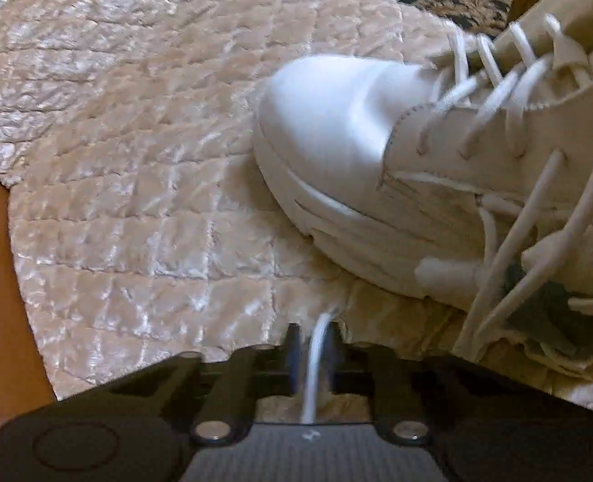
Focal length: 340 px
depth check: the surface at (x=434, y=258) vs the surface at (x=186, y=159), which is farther The surface at (x=186, y=159)
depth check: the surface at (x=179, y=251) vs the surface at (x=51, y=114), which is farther The surface at (x=51, y=114)
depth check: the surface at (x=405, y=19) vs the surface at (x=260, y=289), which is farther The surface at (x=405, y=19)
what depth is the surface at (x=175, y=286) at 0.208 m
